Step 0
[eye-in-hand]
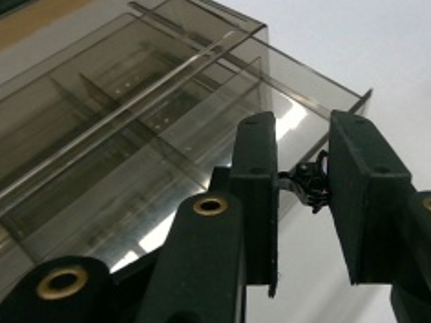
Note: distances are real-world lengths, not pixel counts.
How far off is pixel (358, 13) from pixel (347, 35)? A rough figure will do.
About 36 mm

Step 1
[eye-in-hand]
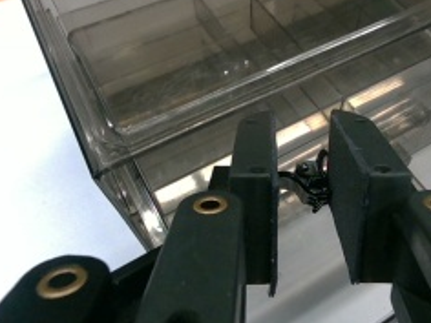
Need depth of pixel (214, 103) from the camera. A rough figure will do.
About 120 mm

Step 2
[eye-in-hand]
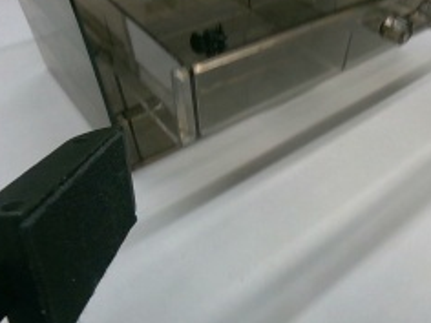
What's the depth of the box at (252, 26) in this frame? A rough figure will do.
About 197 mm

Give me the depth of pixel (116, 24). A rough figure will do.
About 157 mm

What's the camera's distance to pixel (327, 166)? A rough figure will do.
About 223 mm

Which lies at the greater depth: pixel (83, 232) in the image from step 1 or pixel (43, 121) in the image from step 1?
Pixel (43, 121) in the image from step 1

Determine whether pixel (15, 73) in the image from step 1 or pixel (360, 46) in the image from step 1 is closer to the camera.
Pixel (360, 46) in the image from step 1

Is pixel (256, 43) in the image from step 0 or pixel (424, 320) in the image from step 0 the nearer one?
Pixel (424, 320) in the image from step 0

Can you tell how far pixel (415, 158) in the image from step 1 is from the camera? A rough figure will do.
About 221 mm

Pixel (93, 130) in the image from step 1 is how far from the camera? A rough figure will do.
About 118 mm

